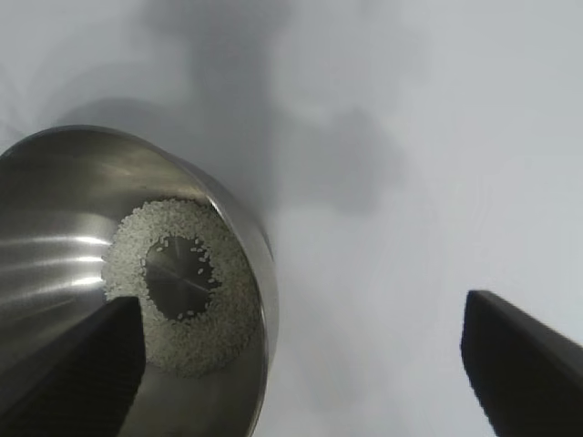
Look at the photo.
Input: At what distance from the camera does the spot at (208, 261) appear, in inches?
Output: Somewhere near 12.6 inches.
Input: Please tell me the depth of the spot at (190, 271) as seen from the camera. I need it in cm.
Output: Estimated at 32.5 centimeters.
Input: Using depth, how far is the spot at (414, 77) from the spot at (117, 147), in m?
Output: That's roughly 0.182 meters.
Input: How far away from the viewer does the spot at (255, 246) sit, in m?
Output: 0.245 meters.
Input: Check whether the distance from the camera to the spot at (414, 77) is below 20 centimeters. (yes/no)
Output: no
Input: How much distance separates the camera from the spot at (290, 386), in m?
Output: Around 0.311 meters.
